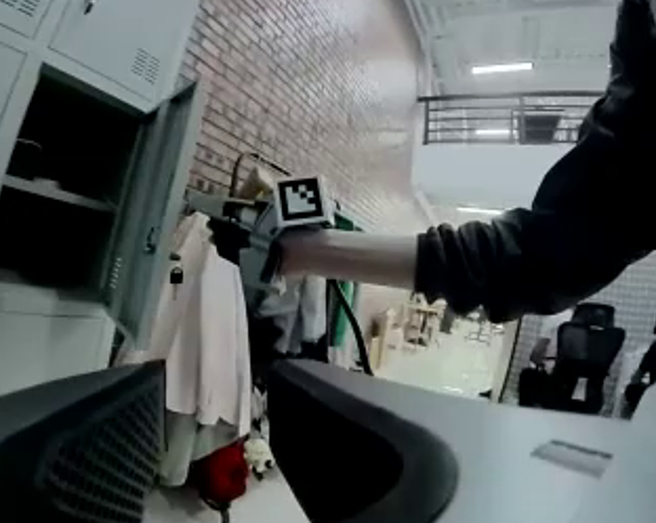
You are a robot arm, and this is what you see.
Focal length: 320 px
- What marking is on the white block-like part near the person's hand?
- It has a black-and-white square pattern that looks like a fiducial marker.
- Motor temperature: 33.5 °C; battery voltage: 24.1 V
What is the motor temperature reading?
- The motor temperature reading is 33.5 °C.
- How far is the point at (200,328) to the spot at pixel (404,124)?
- The distance is about 3.46 m.
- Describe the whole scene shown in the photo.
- An indoor space has an open metal locker on the left beside a brick-patterned wall, with pale clothes hanging next to it. A person's dark-sleeved arm reaches across the view towards the clothes, with a device around the hand. Dark gripper parts and a pale surface fill the foreground, and a black office chair and an upper-level railing are visible on the right.
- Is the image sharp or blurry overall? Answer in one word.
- Blurry
